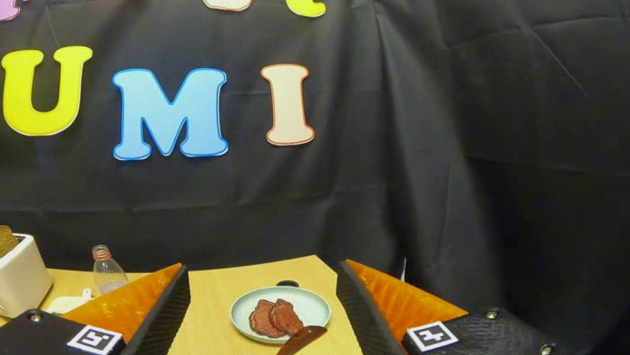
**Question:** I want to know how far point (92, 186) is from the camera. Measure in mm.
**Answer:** about 681 mm

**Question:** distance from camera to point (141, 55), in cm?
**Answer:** about 70 cm

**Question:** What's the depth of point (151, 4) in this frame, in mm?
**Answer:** about 675 mm

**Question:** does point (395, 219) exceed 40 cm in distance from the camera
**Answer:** yes

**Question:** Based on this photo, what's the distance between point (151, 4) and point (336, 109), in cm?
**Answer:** about 79 cm

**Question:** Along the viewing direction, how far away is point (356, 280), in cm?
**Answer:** about 13 cm

